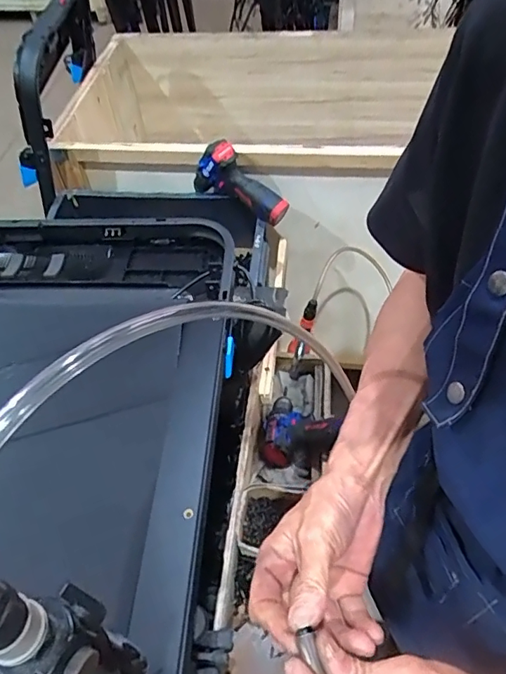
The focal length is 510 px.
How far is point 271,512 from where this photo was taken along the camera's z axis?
0.809 metres

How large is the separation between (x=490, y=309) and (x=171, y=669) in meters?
0.384

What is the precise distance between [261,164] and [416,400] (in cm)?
78.2

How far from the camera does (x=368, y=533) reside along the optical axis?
0.398 meters

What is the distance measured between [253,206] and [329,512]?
764 millimetres

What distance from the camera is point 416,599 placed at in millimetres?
607

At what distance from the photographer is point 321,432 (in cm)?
83.7

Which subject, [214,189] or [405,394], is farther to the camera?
[214,189]

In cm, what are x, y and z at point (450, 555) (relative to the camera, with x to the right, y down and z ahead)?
(17.7, 19.7, 45.7)

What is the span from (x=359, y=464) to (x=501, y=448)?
119mm

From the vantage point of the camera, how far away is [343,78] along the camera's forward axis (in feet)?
5.113

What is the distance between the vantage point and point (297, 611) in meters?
0.341

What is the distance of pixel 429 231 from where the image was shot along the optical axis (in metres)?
0.337

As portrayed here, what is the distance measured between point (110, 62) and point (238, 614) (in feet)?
4.905

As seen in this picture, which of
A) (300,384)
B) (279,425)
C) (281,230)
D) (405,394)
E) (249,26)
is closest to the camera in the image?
(405,394)

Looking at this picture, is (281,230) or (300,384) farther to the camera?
(281,230)

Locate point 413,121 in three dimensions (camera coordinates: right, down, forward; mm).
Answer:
(562, -756, 1781)

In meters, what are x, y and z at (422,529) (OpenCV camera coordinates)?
(0.175, 0.199, 0.527)

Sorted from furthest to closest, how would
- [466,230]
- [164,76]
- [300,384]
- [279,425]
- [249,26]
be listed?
[164,76] → [249,26] → [300,384] → [279,425] → [466,230]

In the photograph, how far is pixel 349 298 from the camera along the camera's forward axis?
54.28 inches

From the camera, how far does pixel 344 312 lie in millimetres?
1413

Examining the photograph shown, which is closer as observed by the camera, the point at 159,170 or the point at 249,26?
the point at 159,170

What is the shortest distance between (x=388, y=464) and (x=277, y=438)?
18.56 inches
